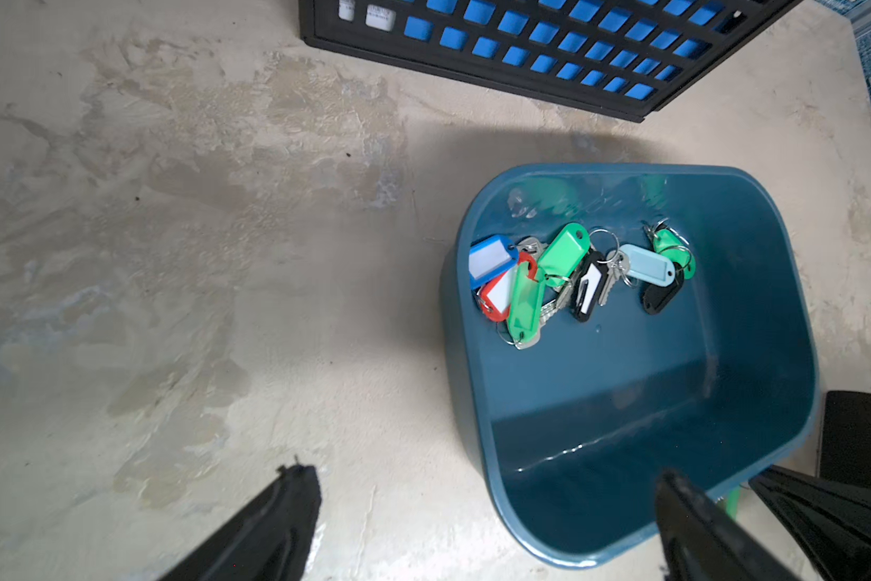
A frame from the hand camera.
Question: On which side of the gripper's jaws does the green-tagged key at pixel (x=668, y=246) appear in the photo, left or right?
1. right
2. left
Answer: 1.

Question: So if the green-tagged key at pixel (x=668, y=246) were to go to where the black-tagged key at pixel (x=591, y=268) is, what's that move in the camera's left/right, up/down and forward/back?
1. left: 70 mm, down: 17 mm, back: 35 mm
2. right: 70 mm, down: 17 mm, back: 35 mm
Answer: 1.

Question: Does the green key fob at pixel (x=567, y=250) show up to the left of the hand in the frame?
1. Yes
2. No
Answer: 2.

